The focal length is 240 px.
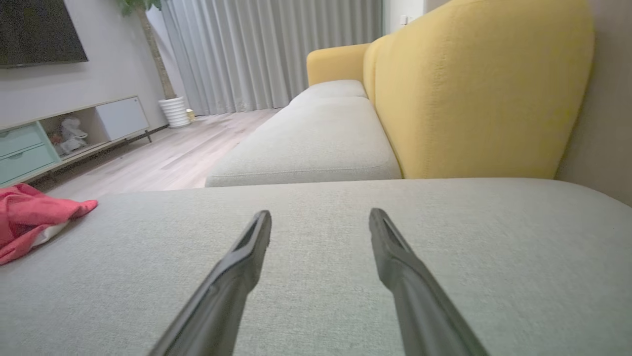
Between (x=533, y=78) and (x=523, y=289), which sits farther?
(x=533, y=78)

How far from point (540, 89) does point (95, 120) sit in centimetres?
302.3

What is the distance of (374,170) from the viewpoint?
62.9 centimetres

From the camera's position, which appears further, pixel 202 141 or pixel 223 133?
pixel 223 133

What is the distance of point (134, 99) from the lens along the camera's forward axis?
96.83 inches

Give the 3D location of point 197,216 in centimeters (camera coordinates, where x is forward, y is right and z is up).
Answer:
(40.0, -19.8, -3.1)

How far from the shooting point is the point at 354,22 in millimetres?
3263

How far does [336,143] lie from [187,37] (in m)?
4.041

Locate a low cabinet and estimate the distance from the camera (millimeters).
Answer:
[59, 138], 2020 millimeters

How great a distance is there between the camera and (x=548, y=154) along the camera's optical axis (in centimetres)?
49.8

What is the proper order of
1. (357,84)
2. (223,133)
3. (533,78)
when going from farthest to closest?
(223,133)
(357,84)
(533,78)

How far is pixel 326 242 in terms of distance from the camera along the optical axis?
12.03 inches

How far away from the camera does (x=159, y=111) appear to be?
3255 millimetres

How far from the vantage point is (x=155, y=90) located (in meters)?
3.182

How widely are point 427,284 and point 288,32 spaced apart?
4.082 meters

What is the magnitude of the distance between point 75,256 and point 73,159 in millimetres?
2304

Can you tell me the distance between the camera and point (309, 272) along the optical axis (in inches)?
10.46

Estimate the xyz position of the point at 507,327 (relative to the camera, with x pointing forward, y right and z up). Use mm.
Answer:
(195, 159, -107)
